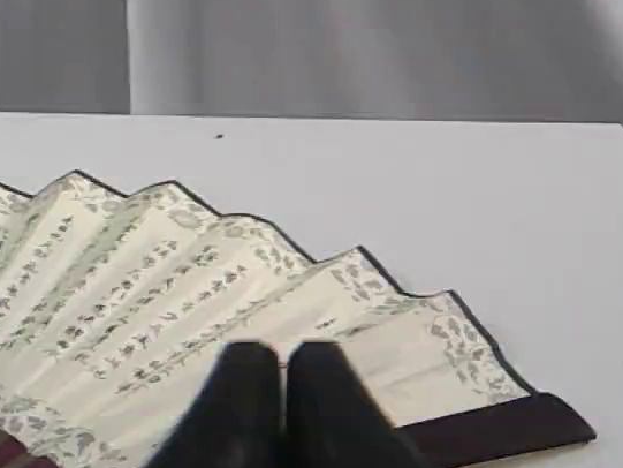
How far is the spot at [480, 183] away from the spot at [187, 384]? Give it in centimetres.
25.6cm.
The spot at [424, 138] — depth? Give it in centimetres.
67.2cm.
Compute the depth of the spot at [480, 183] in camera coordinates. Give it in centimetres.
61.8cm.
Can you see whether the spot at [559, 345] or the spot at [286, 122] is farther from the camera?
The spot at [286, 122].
